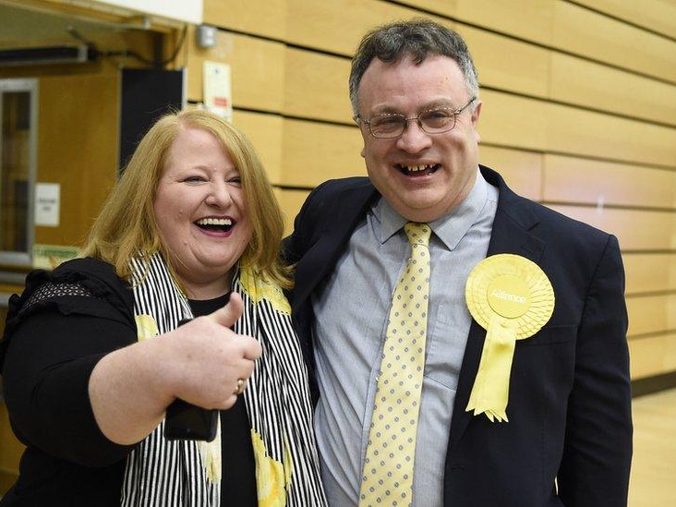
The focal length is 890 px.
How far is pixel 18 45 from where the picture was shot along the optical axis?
14.4ft

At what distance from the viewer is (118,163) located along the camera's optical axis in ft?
12.9

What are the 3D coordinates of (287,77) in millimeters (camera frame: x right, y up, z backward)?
(-255, 894, -4527)

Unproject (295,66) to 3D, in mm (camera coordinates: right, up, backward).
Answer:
(-215, 957, -4563)

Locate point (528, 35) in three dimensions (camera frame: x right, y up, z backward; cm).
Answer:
(130, 149, -612)

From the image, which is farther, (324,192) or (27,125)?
(27,125)

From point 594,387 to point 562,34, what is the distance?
5.21 metres

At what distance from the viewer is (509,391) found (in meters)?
1.62

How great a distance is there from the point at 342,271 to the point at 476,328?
36cm

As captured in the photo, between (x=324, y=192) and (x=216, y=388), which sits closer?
(x=216, y=388)

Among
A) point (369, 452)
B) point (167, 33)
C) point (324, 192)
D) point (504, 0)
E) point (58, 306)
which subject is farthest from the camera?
point (504, 0)

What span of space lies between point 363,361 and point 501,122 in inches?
174

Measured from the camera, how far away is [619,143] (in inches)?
282

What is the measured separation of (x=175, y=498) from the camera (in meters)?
1.43

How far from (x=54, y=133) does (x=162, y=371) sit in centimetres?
348

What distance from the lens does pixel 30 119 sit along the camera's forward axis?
4.39 m

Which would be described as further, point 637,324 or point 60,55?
point 637,324

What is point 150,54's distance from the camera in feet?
12.9

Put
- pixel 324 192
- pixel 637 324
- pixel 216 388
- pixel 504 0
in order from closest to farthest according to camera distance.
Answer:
pixel 216 388
pixel 324 192
pixel 504 0
pixel 637 324

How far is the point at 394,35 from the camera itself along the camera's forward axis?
5.76 ft

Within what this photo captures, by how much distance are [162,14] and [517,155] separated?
3.10 m

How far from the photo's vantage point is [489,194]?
6.20 feet

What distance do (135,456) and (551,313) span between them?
79cm
